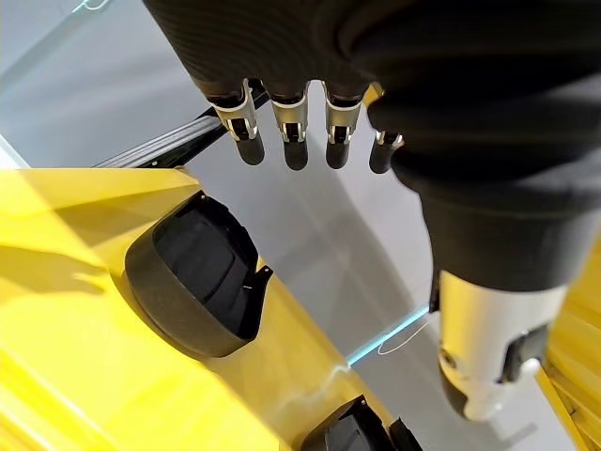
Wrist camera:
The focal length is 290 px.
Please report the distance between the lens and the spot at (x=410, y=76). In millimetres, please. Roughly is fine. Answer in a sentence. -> The distance between the lens and the spot at (x=410, y=76) is 52 mm.
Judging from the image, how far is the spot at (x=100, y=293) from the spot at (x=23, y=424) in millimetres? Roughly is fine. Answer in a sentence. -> The spot at (x=100, y=293) and the spot at (x=23, y=424) sit about 107 mm from each other.
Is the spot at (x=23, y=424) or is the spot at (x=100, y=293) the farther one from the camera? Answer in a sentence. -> Depth comparison of the spot at (x=23, y=424) and the spot at (x=100, y=293): the farther is the spot at (x=100, y=293).
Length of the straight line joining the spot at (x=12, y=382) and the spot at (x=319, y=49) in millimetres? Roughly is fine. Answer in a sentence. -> The estimated distance from the spot at (x=319, y=49) to the spot at (x=12, y=382) is 210 mm.
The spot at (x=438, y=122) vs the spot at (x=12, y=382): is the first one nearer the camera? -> yes
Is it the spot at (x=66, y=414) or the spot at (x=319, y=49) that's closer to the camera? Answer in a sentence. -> Between the spot at (x=66, y=414) and the spot at (x=319, y=49), the one that comes first in depth is the spot at (x=319, y=49).
